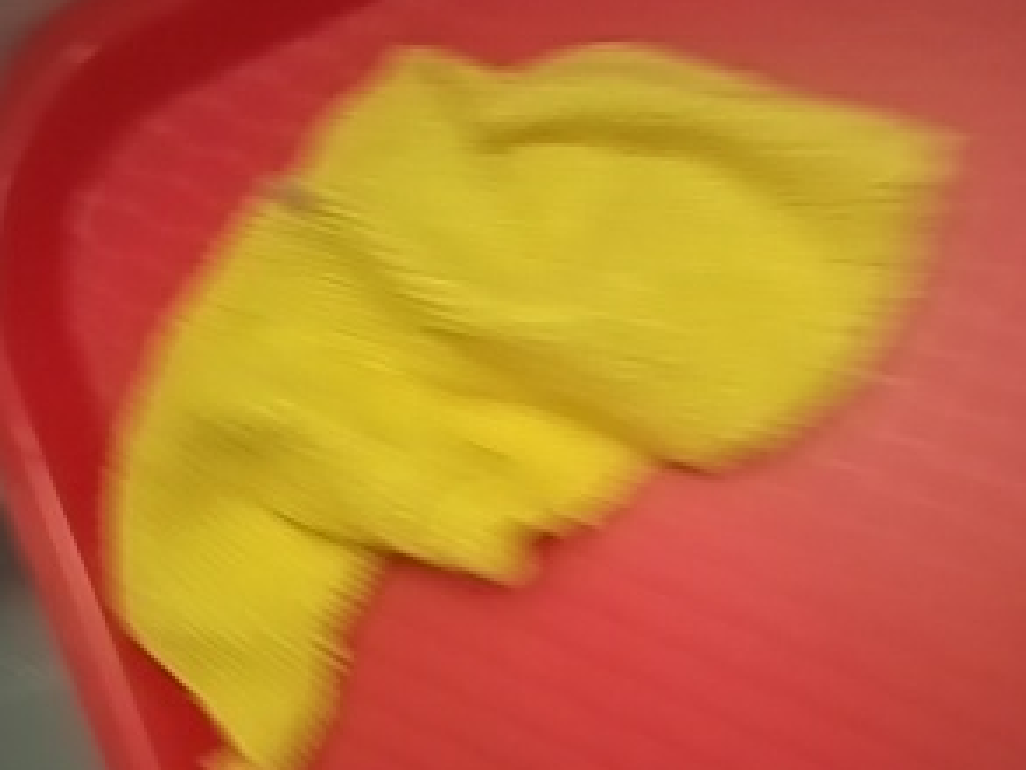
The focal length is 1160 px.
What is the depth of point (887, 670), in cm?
20.2
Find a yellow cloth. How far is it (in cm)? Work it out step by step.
Position in the image: (527, 285)
Endpoints: (111, 583), (802, 98)
Size in pixels = √((802 − 111)² + (583 − 98)²) = 844 px
True size ≈ 14.6 cm
Distance = focal length × true size ÷ size in pixels = 1160 × 14.6 ÷ 844 = 20.1 cm
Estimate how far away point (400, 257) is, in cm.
18.8
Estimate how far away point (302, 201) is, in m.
0.190
